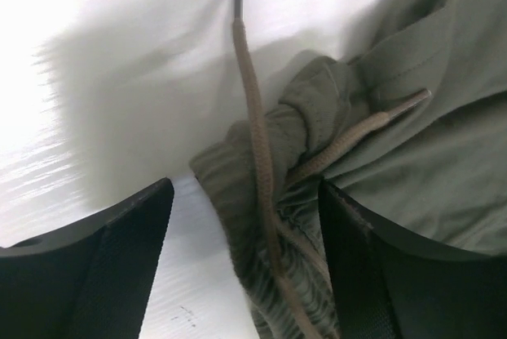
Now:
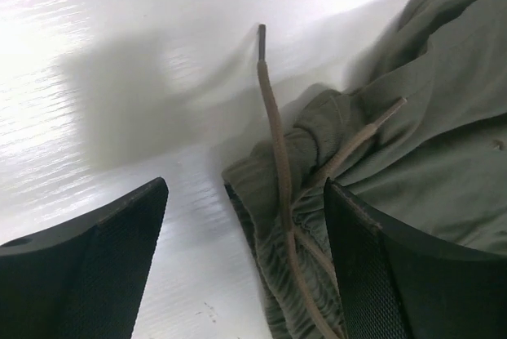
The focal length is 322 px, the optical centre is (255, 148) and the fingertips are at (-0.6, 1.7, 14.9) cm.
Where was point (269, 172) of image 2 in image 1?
[246, 161]
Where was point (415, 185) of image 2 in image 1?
[422, 168]
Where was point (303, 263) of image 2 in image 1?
[291, 265]
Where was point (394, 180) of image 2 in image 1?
[399, 165]
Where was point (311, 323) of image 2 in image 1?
[300, 332]
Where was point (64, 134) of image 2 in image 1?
out of view
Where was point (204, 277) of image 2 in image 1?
[178, 278]
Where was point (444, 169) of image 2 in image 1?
[456, 149]
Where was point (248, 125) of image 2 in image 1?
[221, 101]
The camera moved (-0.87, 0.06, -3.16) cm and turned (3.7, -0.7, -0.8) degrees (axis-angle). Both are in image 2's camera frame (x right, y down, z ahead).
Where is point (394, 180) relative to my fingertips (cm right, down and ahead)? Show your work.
Same point in image 1: (399, 165)
Lens distortion: small, but the shift is too small to rely on once the turn is undone
Estimated depth ≈ 20.8 cm
Right of the camera = (x - centre x) * depth / focal length = (394 - 255) * 20.8 / 322 = 9.0 cm
Down from the camera = (y - centre y) * depth / focal length = (180 - 148) * 20.8 / 322 = 2.1 cm
Offset = (right, down, depth) - fingertips = (9.0, 2.1, 20.8) - (-0.6, 1.7, 14.9) = (9.6, 0.4, 5.9) cm
Between the fingers? no
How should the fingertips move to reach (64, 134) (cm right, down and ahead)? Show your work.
Same point in image 1: out of view, so can't triangulate
Estimated depth ≈ 15.1 cm
Right of the camera = (x - centre x) * depth / focal length = (64 - 255) * 15.1 / 322 = -9.0 cm
Down from the camera = (y - centre y) * depth / focal length = (134 - 148) * 15.1 / 322 = -0.7 cm
Offset = (right, down, depth) - fingertips = (-9.0, -0.7, 15.1) - (-0.6, 1.7, 14.9) = (-8.4, -2.4, 0.2) cm
Between the fingers? no
